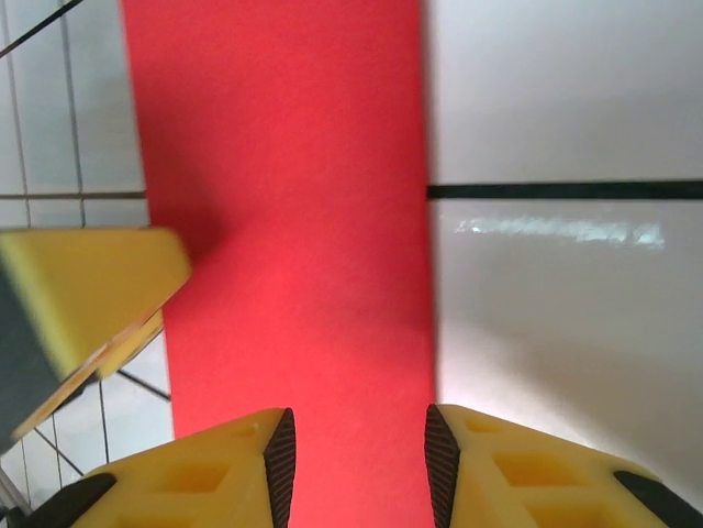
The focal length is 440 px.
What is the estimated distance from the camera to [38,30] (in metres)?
0.26

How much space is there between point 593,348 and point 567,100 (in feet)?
0.17

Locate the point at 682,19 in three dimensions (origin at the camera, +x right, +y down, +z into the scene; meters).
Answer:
(0.059, -0.045, 0.077)

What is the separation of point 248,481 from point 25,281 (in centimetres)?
7.0

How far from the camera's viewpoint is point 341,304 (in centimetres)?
13.0

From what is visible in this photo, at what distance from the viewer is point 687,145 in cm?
7.9

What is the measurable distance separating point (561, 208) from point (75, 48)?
10.27 inches

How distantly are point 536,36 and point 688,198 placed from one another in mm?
45

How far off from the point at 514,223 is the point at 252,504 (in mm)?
78

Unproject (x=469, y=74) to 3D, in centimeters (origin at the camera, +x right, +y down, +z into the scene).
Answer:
(2.8, -4.6, 10.2)

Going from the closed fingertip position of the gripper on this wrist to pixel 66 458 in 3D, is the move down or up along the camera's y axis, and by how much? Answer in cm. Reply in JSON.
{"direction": "down", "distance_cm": 11.2}

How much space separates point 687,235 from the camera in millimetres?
81

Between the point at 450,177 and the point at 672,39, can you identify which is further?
the point at 450,177

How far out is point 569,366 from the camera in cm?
9.7

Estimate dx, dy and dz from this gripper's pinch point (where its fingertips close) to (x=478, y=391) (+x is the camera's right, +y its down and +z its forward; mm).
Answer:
(31, -3, 18)

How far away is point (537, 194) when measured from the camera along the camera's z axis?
0.10 metres

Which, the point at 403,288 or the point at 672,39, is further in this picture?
the point at 403,288

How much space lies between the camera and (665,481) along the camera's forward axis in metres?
0.09

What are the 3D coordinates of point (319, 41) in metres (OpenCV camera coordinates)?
(-0.009, -0.065, 0.123)

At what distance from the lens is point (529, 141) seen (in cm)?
9.6

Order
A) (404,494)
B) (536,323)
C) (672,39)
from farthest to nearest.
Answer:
1. (404,494)
2. (536,323)
3. (672,39)

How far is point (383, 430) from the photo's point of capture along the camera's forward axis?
12.9cm

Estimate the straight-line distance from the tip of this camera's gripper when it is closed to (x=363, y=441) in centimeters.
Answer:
4.4

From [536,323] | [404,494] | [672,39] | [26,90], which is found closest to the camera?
[672,39]

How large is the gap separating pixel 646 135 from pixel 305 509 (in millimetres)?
146

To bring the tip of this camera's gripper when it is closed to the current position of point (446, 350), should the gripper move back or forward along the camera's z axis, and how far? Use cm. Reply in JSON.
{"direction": "forward", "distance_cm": 2.2}

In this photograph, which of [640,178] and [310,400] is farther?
[310,400]
